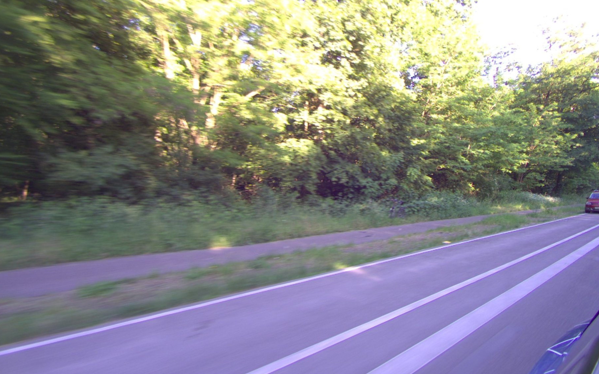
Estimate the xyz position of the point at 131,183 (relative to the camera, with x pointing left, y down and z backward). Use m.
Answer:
(5.31, -0.12, -10.24)

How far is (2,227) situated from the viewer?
7.02m

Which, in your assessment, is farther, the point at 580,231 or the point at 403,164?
the point at 403,164

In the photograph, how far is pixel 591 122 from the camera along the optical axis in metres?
35.8

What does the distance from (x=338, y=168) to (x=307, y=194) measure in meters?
2.32

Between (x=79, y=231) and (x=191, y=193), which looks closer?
(x=79, y=231)

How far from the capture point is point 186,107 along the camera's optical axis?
849 cm

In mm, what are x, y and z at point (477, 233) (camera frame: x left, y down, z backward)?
(-6104, 1556, -11381)

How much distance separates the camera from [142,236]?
7782 millimetres

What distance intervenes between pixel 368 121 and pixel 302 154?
3.94m

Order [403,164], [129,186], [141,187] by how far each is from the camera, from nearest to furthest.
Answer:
[129,186] → [141,187] → [403,164]

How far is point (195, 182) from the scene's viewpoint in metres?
12.8

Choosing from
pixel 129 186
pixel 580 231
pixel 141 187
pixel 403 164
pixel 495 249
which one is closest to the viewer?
pixel 495 249

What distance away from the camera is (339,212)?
14137mm

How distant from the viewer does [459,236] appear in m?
10.7

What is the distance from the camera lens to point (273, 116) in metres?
12.9

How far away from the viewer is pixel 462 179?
25.0m

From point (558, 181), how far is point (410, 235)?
47.3 meters

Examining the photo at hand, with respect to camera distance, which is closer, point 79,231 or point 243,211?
point 79,231

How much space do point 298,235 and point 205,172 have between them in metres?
4.01

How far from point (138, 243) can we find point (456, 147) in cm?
2015

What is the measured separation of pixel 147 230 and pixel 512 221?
1510cm

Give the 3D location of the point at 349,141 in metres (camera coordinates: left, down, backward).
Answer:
(-2.66, -2.34, -17.38)
